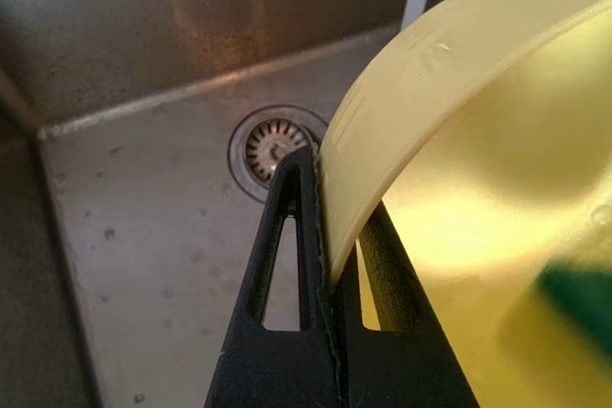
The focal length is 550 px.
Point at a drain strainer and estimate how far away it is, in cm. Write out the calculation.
Position in the image: (279, 128)
Edge pixels: (235, 178), (303, 109)
Apparent span = √((303 - 235)² + (178 - 109)²) = 97 px
Real span ≈ 10.5 cm
Depth = focal length · real span / apparent span = 550 · 10.5 / 97 = 59.5 cm
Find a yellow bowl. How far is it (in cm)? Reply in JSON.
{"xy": [565, 124], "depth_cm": 15.3}
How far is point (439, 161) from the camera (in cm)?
15.8
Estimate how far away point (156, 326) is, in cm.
49.2
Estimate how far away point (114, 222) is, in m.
0.523
